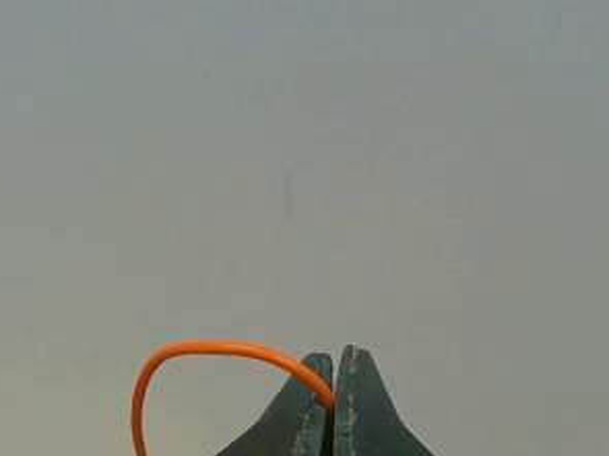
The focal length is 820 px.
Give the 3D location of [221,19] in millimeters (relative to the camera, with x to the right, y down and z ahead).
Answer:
(-37, -96, 384)

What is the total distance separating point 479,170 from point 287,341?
159mm

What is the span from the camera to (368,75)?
0.373m

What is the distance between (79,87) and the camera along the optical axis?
431 millimetres

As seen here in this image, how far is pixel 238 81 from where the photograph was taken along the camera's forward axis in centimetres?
39.8

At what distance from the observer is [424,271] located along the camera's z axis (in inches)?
16.33

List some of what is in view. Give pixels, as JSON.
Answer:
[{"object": "hair-thin orange cable", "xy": [207, 347]}]

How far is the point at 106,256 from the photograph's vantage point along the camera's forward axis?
48.4 centimetres

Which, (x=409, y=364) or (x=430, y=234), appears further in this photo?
(x=409, y=364)

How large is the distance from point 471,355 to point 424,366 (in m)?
0.029

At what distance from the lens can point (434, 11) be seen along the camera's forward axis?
1.143ft

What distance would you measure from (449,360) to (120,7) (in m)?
0.244

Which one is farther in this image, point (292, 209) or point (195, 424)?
point (195, 424)

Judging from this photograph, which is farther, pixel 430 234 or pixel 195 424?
pixel 195 424

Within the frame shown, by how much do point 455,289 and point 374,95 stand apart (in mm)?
109

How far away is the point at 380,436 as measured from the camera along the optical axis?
3.95 inches

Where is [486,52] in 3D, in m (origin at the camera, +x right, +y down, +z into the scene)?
(0.078, -0.075, 0.350)

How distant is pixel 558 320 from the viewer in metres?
0.401
